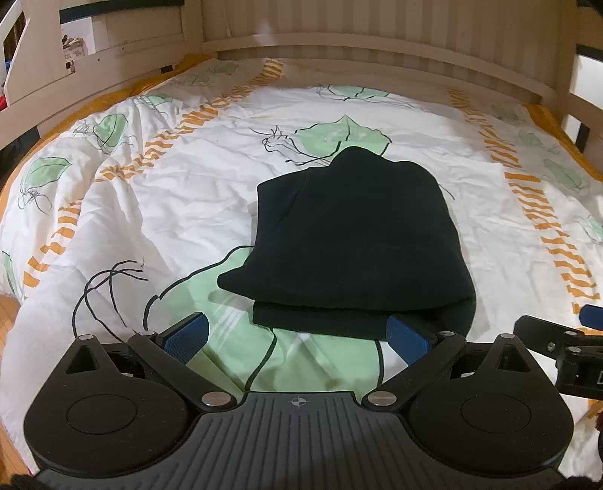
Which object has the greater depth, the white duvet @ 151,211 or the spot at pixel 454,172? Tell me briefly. the spot at pixel 454,172
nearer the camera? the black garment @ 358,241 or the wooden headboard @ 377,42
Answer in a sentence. The black garment is nearer.
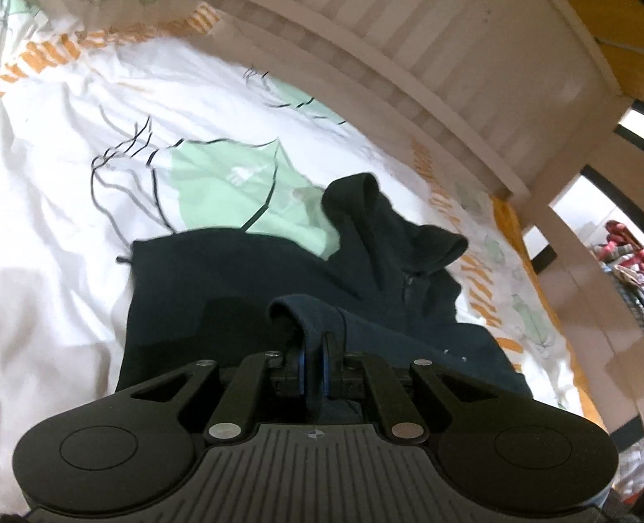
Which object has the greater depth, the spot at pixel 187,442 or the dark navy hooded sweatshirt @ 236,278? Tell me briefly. the dark navy hooded sweatshirt @ 236,278
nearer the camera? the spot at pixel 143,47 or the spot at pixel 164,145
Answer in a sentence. The spot at pixel 164,145 is nearer.
